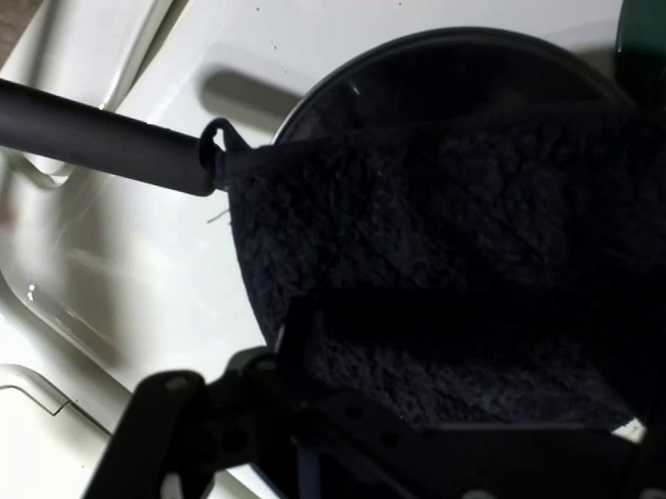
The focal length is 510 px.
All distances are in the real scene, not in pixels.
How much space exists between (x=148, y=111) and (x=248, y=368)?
0.301m

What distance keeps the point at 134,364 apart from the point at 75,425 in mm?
71

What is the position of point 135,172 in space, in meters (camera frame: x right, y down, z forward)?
(-0.091, -0.036, 0.241)

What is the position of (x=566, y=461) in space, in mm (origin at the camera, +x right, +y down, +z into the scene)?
(40, 37, 85)

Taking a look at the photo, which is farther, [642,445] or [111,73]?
[111,73]

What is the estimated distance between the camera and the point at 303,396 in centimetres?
9.9

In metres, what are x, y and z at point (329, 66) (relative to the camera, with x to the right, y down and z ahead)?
(-0.002, -0.120, 0.335)

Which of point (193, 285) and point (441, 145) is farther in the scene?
point (193, 285)

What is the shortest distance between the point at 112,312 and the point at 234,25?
0.232 metres

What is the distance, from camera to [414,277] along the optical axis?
6.27 inches

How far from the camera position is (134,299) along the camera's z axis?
397 mm

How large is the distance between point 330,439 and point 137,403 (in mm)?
41

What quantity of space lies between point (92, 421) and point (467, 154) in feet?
1.318

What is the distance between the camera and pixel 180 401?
10.2 cm

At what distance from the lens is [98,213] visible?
38.5 centimetres

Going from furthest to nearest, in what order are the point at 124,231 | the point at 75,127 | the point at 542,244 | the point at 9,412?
the point at 9,412 > the point at 124,231 > the point at 75,127 > the point at 542,244

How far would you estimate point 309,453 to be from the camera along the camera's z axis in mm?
95

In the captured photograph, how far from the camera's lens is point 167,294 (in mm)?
392

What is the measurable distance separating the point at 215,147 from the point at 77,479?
34.3cm

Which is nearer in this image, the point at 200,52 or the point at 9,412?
the point at 200,52

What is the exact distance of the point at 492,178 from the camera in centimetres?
14.8

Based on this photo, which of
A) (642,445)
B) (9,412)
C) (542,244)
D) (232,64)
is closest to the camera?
(642,445)

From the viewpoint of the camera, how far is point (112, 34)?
0.371 m
